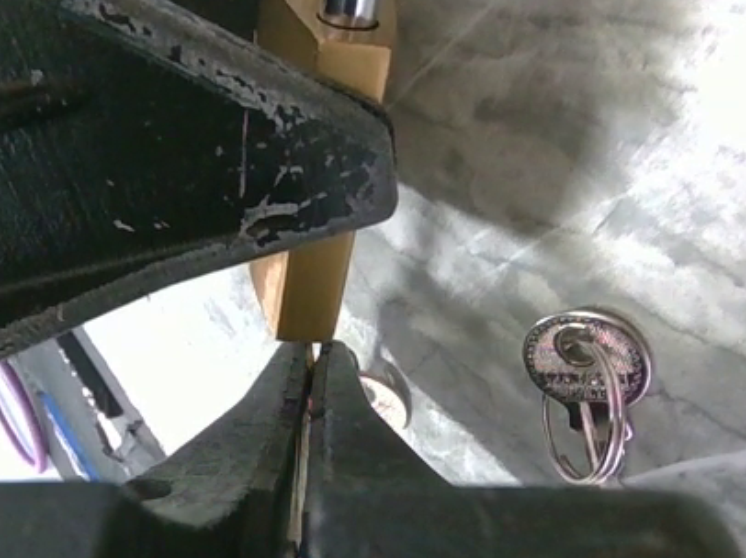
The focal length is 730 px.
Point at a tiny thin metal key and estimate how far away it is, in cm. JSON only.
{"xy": [587, 357], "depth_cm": 11.4}
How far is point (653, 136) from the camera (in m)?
0.097
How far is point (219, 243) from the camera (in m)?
0.084
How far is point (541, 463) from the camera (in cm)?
13.2
